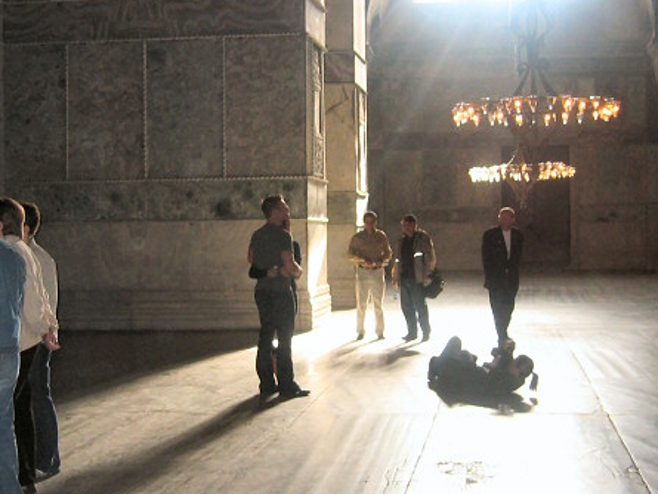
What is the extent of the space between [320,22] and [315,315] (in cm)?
417

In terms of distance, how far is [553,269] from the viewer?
29076 millimetres

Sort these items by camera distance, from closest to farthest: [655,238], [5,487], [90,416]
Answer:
[5,487], [90,416], [655,238]

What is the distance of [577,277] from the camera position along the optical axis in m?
26.0

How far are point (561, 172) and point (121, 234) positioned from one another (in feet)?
40.4

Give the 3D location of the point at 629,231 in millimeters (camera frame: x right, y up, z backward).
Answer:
(8008, 415, -28679)

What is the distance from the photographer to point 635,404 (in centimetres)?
812

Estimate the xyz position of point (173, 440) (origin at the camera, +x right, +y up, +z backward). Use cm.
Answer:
(-100, -125, -688)

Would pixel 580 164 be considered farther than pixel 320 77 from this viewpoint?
Yes

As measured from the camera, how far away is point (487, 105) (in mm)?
18469

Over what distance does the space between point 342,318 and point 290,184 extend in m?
2.82

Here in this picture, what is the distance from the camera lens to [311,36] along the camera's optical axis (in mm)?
14170

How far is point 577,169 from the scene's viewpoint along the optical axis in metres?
29.1

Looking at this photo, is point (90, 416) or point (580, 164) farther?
point (580, 164)

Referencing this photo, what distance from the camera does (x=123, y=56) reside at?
13937 mm

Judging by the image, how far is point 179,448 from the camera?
6.59m

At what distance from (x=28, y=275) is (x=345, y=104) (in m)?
13.2

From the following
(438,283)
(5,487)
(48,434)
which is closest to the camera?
(5,487)

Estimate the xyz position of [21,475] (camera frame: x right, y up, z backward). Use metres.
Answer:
(-1.62, -1.20, -5.59)

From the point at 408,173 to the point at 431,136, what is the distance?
1219 millimetres

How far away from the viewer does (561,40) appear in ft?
96.6

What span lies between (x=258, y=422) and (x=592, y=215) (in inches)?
895
